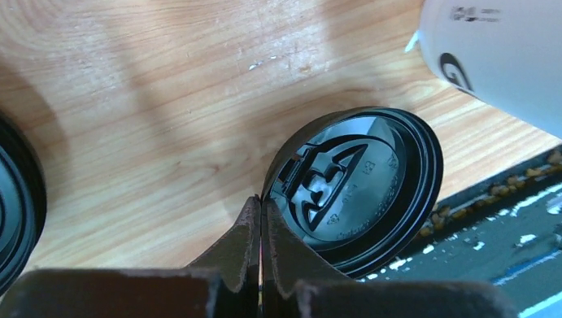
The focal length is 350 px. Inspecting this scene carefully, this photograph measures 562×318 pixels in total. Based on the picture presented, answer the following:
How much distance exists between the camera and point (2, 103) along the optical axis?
12.7 cm

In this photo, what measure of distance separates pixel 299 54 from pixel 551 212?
0.229 meters

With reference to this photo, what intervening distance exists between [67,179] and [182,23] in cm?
8.2

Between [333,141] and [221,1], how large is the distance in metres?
0.072

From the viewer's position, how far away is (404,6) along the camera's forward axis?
6.27 inches

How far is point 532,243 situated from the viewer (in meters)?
0.265

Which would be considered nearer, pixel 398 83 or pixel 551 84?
pixel 551 84

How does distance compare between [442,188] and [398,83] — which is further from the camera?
[442,188]

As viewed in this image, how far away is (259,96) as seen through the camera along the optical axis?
156 mm

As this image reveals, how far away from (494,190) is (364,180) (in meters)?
0.127

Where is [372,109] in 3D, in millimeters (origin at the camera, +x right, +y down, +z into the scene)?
(38, -21, 148)

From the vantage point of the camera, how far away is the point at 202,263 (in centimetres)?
8.1

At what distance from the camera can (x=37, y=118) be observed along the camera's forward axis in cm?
13.2

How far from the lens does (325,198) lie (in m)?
0.164

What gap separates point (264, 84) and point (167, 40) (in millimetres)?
44

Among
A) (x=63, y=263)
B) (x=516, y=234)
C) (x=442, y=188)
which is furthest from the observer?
(x=516, y=234)

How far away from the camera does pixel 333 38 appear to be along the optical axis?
0.510 ft

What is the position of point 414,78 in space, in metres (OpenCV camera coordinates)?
(0.065, -0.040, 0.176)

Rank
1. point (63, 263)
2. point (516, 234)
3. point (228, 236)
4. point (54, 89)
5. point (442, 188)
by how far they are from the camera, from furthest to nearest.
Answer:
point (516, 234) → point (442, 188) → point (63, 263) → point (54, 89) → point (228, 236)

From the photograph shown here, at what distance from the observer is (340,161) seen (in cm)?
15.9

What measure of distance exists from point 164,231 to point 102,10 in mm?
100

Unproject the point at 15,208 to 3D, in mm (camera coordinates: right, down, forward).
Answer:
(-96, 18, 121)

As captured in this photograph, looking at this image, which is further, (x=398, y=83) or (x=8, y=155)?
(x=398, y=83)
